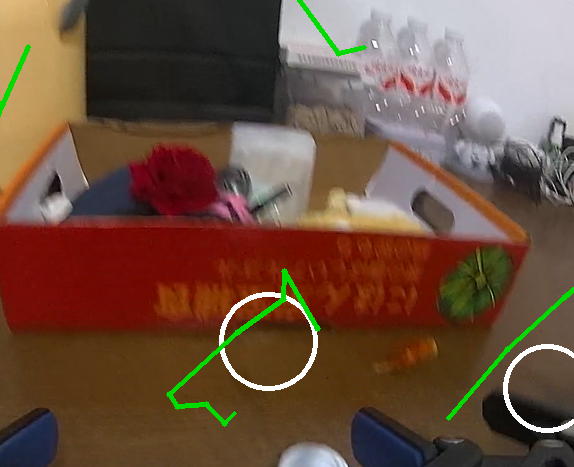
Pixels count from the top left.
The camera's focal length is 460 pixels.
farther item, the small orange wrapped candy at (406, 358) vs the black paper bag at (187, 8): the black paper bag
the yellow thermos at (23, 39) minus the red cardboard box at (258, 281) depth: 0.11 meters
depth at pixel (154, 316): 0.24 meters
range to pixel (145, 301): 0.23 meters
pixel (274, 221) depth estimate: 0.29 meters
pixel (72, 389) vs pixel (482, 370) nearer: pixel (72, 389)
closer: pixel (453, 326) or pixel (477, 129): pixel (453, 326)
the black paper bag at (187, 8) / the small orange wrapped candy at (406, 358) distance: 0.46 meters
